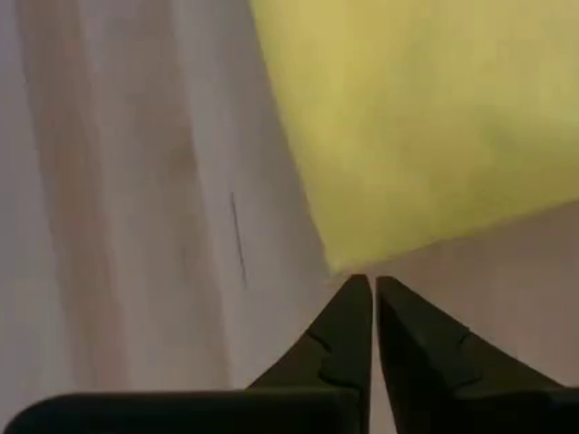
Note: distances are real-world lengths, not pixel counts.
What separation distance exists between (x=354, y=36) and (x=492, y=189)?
0.062 metres

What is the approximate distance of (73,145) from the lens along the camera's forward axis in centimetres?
19.2

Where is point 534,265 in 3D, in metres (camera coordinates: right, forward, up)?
(0.069, 0.118, -0.014)

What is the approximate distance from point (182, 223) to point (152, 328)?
0.041 m

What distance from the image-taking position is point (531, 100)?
113mm

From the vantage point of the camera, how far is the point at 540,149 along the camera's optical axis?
113 mm

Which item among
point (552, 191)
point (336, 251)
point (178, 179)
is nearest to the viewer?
point (552, 191)

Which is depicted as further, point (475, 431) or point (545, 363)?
point (545, 363)

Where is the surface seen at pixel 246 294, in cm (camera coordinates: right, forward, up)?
(-1.4, 15.6, -2.6)

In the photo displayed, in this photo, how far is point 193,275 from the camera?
6.49 inches

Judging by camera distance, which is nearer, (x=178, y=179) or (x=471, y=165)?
(x=471, y=165)

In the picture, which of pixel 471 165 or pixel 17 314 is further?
pixel 17 314

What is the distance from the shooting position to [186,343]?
0.165m

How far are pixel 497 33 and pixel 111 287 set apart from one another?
161 millimetres

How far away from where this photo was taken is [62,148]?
19.4cm

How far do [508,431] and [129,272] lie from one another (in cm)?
15.8

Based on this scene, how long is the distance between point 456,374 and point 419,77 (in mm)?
93

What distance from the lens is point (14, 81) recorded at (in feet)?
0.681

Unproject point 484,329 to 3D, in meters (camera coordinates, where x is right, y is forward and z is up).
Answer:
(0.056, 0.122, -0.032)

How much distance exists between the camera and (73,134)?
192 millimetres

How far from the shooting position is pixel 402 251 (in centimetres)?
13.1

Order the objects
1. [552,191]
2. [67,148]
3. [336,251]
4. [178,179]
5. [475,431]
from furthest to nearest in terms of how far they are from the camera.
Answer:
[67,148], [178,179], [336,251], [552,191], [475,431]

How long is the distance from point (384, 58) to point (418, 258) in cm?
6.1
